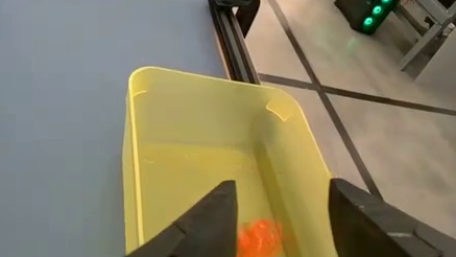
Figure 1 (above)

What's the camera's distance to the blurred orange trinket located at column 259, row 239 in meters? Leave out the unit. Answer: 0.240
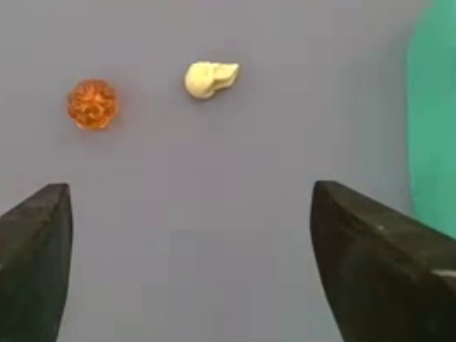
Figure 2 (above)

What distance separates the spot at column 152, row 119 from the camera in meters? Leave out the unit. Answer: 0.255
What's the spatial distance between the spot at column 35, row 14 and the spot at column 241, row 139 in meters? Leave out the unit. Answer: 0.119
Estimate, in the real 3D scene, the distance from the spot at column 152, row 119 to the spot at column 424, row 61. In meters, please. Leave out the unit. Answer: 0.117
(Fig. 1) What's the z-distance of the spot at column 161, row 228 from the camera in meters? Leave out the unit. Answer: 0.226
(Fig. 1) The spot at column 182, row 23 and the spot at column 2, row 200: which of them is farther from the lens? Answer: spot at column 182, row 23
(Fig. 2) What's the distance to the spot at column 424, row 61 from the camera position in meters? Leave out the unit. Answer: 0.243
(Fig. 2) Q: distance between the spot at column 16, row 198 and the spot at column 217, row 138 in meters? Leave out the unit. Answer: 0.095
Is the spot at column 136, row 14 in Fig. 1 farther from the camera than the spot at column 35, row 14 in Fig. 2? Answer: yep
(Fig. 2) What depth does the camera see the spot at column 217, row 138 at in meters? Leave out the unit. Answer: 0.256
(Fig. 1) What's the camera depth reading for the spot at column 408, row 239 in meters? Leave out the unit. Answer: 0.064
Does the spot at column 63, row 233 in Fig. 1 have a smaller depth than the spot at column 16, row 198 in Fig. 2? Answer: yep
